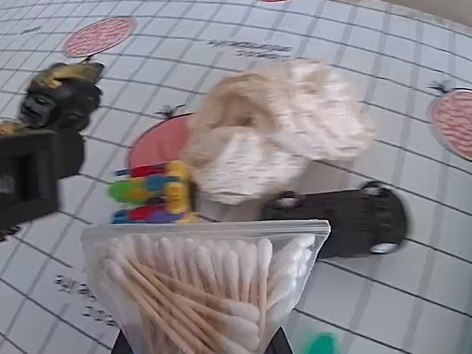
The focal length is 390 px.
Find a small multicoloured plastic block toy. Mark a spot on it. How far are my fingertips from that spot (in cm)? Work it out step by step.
Where the fingertips would meet: at (198, 337), depth ≈ 12.9 cm
Small multicoloured plastic block toy: at (156, 190), depth ≈ 20.3 cm
Forward = object depth − fingertip depth = 20.3 − 12.9 = 7.4 cm
Right of the fingertips ≈ -2.1 cm
Down from the fingertips ≈ -5.7 cm
Distance = √(forward² + right² + down²) = √(7.4² + (-2.1)² + (-5.7)²) = 9.6 cm
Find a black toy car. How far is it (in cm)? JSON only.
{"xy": [366, 218], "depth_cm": 18.1}
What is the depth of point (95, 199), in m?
0.248
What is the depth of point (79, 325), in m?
0.211
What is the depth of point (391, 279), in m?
0.190
